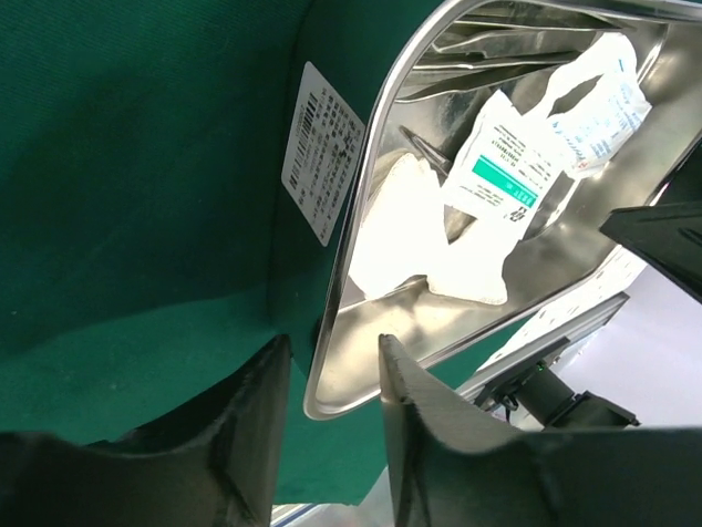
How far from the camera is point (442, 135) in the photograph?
0.549 ft

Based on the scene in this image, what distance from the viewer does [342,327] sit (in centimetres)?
20.9

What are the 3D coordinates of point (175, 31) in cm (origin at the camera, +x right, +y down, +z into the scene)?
(-3.8, -5.1, 9.4)

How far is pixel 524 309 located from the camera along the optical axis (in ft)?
0.805

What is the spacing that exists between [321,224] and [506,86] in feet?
0.342

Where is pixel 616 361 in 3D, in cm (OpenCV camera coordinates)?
(49.5, 18.3, 78.7)

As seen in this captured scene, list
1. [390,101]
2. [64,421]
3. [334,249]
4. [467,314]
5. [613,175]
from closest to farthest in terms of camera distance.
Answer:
[390,101]
[334,249]
[64,421]
[467,314]
[613,175]

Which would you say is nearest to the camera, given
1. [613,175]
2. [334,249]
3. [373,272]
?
[334,249]

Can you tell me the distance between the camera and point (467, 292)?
24.0 centimetres

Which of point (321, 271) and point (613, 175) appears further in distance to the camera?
point (613, 175)

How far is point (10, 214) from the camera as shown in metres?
0.099

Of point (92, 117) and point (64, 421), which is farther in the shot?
point (64, 421)

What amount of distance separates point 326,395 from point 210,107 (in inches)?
4.39

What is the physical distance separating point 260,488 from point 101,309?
0.242 ft

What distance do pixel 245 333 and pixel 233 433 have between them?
106 millimetres

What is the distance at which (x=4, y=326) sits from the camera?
11.6 cm

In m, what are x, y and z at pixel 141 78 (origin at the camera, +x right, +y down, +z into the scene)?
(-0.047, -0.041, 0.096)

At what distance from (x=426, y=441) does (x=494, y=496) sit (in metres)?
0.022

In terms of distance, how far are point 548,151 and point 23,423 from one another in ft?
0.791

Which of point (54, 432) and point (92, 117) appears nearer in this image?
point (92, 117)

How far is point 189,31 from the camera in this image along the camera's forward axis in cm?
9.6

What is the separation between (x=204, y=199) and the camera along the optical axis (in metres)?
0.126

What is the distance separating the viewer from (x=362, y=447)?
38.4 cm
